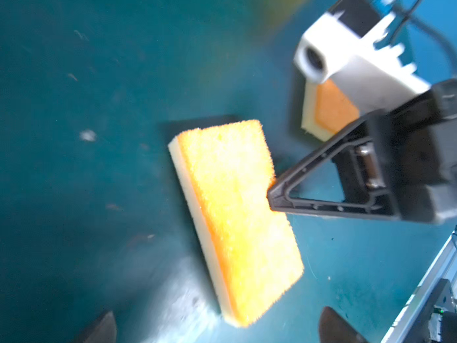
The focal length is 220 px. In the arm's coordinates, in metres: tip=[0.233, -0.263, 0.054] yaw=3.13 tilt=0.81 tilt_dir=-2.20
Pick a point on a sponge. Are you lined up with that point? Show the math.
Sponge: pixel (222, 160)
Where the gripper would land if lowered vertically: (171, 288)
Error right in the image: about 0.026 m
Error up in the image: about 0.074 m
Image right, in the arm's axes = (cos(yaw), sin(yaw)) = (cos(3.13), sin(3.13)) = (-1.000, 0.012)
Image up, in the arm's axes = (-sin(yaw), cos(yaw)) = (-0.012, -1.000)
Move = error right * image right + error up * image up = 0.026 * (-1.000, 0.012) + 0.074 * (-0.012, -1.000) = (-0.027, -0.074) m
Goal = tip + move = (0.233, -0.263) + (-0.027, -0.074) = (0.206, -0.337) m
Distance to move = sqrt((-0.027)^2 + (-0.074)^2) = 0.079 m
Lined up (within 0.02 m)? 0.079 >= 0.02, so no
